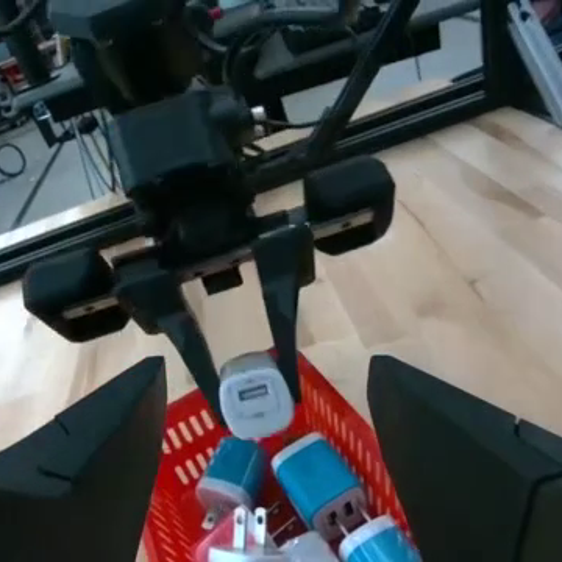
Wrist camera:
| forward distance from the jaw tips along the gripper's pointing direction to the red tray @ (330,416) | 5 inches |
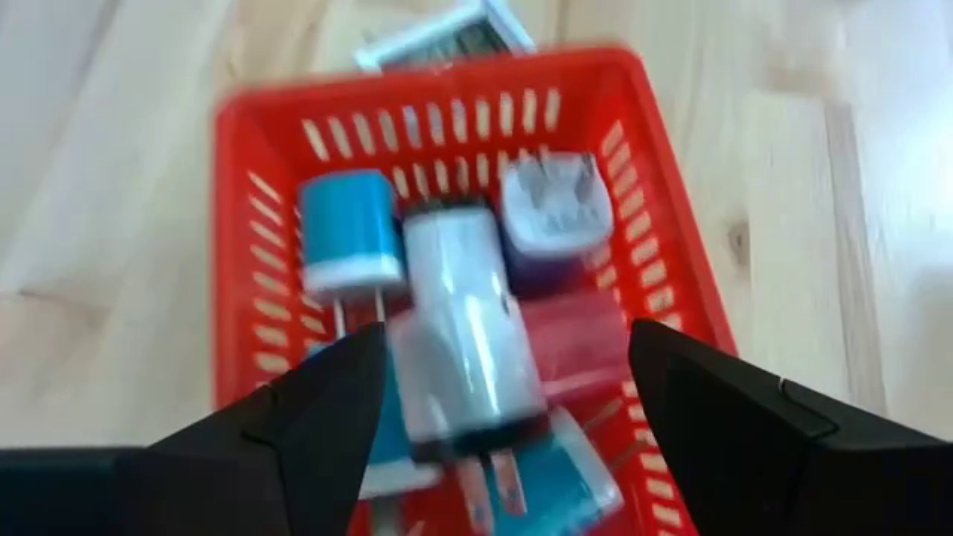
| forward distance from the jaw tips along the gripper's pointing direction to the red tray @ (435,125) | 2 inches |
